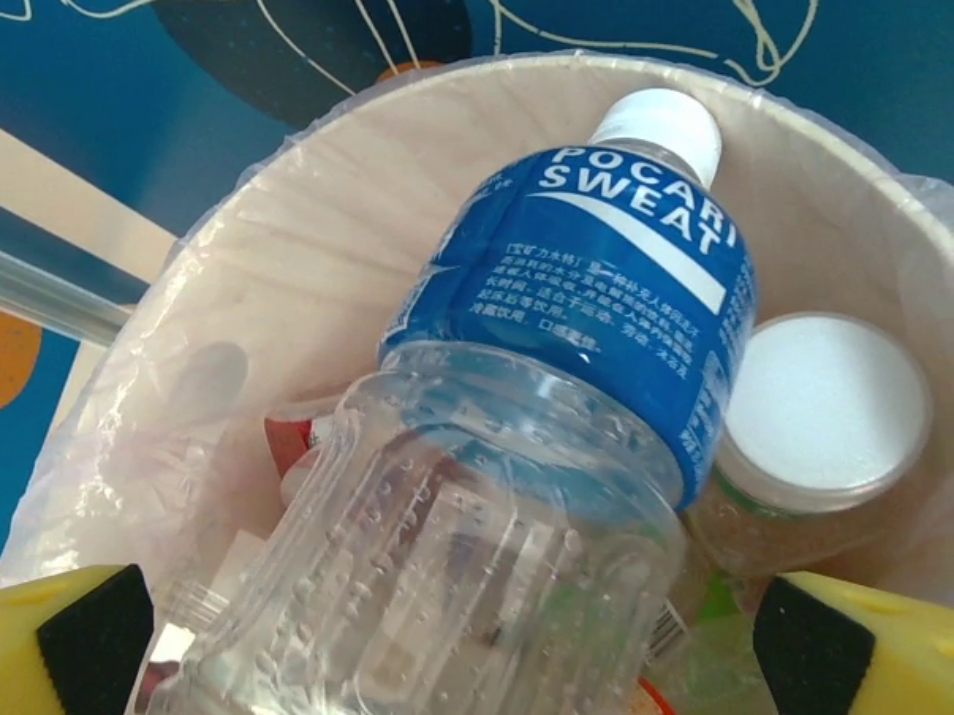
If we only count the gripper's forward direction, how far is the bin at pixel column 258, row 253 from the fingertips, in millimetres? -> around 155 millimetres
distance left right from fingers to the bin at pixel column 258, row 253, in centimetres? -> left by 7.1 centimetres
